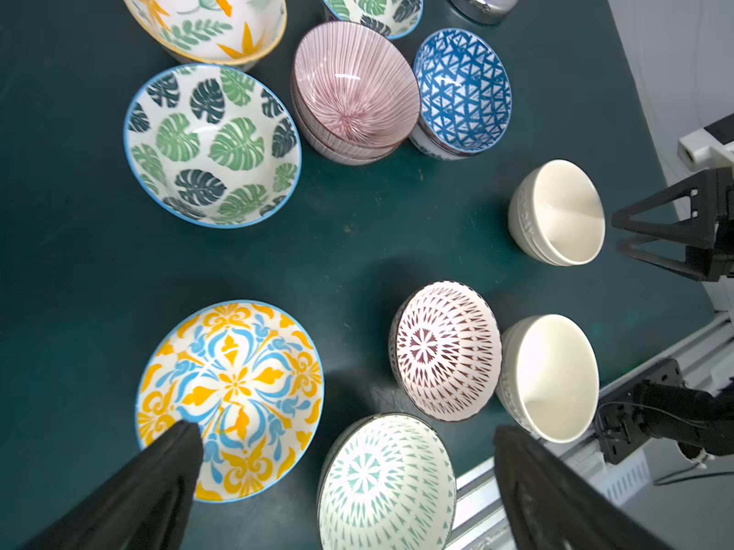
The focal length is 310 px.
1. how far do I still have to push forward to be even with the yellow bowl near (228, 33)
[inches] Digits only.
11
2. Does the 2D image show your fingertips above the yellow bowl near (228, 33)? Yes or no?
No
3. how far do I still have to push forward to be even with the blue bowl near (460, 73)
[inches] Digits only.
13
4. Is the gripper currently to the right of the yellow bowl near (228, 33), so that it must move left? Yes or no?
Yes
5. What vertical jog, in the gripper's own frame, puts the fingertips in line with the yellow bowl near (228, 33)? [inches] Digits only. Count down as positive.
-6
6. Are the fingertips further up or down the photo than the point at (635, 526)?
Up
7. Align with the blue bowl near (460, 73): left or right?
right
